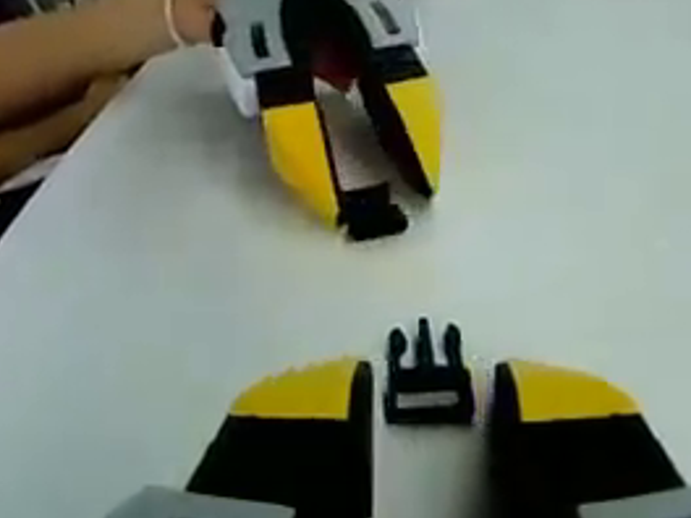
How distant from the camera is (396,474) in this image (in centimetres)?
11.7

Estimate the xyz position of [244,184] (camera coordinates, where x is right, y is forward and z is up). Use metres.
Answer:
(-0.043, 0.231, 0.030)

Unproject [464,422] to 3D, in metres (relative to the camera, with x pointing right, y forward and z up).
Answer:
(0.027, 0.130, -0.041)

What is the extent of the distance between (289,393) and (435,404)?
42mm

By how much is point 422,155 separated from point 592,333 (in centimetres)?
9.2

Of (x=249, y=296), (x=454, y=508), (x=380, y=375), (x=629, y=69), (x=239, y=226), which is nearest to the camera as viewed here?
(x=454, y=508)

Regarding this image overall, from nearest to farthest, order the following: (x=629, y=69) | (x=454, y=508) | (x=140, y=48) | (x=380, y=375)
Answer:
1. (x=454, y=508)
2. (x=380, y=375)
3. (x=629, y=69)
4. (x=140, y=48)

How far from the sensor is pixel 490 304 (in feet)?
0.51

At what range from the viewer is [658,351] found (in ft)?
0.42

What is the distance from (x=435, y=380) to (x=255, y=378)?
0.152 ft

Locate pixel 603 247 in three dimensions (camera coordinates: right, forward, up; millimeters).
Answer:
(83, 167, 1)

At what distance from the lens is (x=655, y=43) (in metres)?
0.35

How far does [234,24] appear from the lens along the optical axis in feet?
0.76

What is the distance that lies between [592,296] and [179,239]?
143 millimetres

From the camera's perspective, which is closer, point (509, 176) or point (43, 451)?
point (43, 451)

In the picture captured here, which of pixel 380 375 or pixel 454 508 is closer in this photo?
pixel 454 508

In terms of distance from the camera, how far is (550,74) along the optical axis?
0.30 meters

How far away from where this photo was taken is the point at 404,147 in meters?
0.21

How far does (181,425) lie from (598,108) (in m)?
0.24

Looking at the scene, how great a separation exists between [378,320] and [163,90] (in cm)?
27.2

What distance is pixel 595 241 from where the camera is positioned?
170mm

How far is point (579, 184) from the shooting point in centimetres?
20.1

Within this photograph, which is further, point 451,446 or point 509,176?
point 509,176
